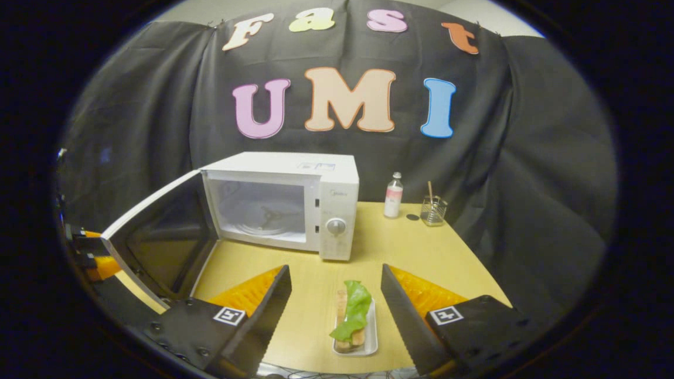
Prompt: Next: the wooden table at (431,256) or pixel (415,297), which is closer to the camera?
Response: pixel (415,297)

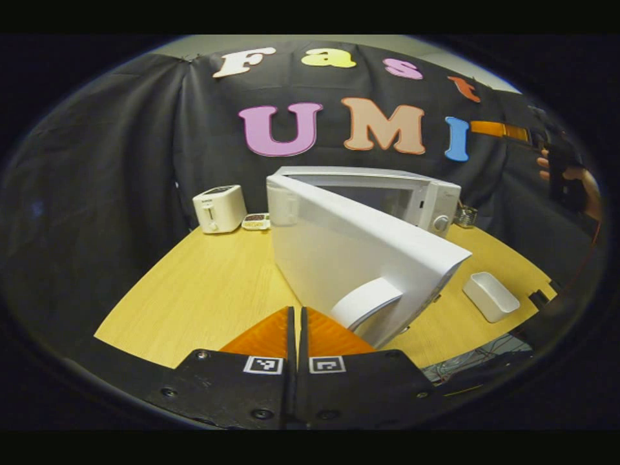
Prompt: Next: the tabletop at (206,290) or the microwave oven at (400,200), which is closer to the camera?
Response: tabletop

